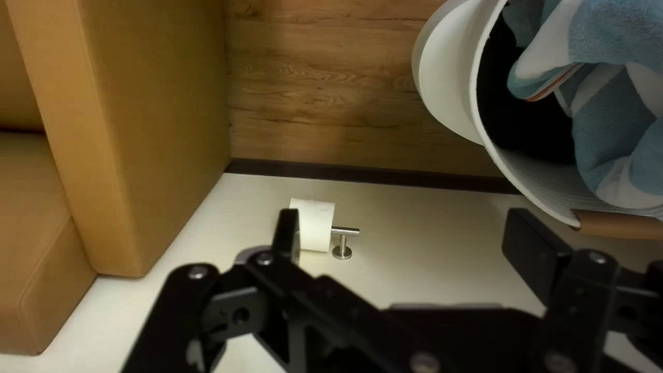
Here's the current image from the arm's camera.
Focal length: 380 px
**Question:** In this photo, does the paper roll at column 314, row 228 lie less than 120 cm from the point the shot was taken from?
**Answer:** yes

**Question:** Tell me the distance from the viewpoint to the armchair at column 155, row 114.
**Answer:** Roughly 76.2 cm from the viewpoint.

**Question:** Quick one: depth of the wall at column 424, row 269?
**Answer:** The depth is 91.5 cm.

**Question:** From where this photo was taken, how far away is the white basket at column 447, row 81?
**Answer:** Roughly 76.6 cm.

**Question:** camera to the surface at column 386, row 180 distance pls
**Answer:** The camera is 131.5 cm from the surface at column 386, row 180.

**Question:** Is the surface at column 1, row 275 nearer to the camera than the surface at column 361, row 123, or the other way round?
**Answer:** The surface at column 1, row 275, it seems.

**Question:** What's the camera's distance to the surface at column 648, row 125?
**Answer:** Maybe 45.7 cm.

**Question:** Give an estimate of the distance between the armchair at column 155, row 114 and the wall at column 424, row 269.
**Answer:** About 69.0 cm.

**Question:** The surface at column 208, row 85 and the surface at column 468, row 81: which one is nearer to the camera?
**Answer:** Looks like the surface at column 468, row 81.

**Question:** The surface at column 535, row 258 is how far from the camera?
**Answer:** It's roughly 13.7 cm from the lens.

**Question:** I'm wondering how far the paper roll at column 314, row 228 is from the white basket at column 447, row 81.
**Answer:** About 42.5 cm, straight-line.

